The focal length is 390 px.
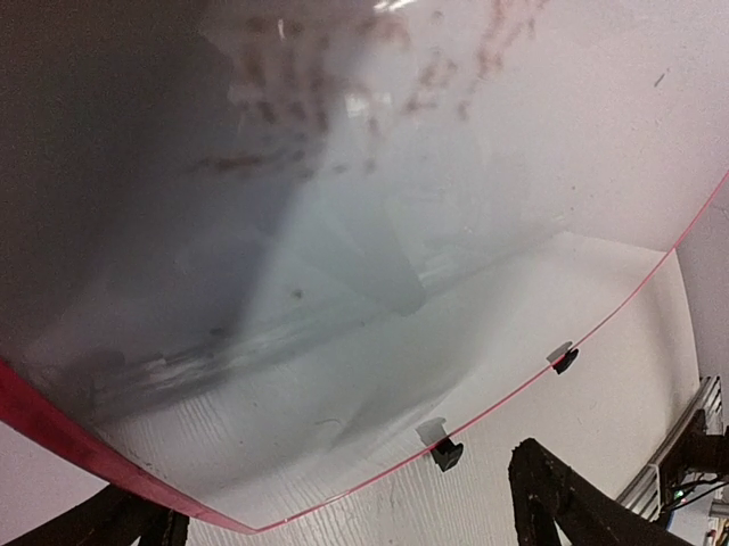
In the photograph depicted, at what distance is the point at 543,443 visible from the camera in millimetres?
317

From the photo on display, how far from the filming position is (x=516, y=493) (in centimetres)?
8.7

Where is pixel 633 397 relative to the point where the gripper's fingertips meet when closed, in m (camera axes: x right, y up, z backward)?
(0.360, -0.118, -0.298)

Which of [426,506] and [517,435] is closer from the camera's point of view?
[426,506]

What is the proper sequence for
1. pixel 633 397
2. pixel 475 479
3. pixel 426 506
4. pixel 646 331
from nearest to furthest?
pixel 426 506, pixel 475 479, pixel 633 397, pixel 646 331

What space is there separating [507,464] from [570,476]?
0.275m

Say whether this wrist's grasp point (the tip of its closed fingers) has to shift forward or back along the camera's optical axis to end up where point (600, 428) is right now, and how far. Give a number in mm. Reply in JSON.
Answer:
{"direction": "forward", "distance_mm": 261}

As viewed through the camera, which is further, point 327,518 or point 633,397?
point 633,397

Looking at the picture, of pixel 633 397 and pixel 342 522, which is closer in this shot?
pixel 342 522

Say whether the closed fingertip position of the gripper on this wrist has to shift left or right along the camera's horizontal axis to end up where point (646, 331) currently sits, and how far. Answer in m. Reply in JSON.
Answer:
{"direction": "right", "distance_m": 0.406}

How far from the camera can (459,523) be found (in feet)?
0.873

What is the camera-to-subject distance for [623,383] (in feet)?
1.267

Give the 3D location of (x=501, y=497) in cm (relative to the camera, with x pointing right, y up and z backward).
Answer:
(13.1, -20.7, -28.6)

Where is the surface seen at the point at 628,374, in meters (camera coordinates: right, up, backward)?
(0.346, -0.138, -0.394)

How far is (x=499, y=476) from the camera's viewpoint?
0.950 ft

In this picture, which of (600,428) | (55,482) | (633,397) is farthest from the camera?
(633,397)

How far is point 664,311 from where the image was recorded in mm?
468

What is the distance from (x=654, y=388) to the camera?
16.49 inches

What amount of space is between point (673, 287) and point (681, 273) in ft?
0.206

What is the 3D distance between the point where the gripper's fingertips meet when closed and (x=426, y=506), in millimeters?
221

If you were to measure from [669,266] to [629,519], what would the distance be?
655 millimetres

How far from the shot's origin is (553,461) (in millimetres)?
76

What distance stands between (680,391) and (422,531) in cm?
52.1

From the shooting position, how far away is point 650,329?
43.8 centimetres

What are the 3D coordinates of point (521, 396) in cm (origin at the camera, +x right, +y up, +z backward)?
(15.0, -11.8, -31.6)

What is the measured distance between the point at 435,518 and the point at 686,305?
1.957 ft

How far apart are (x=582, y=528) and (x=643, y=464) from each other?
526 mm
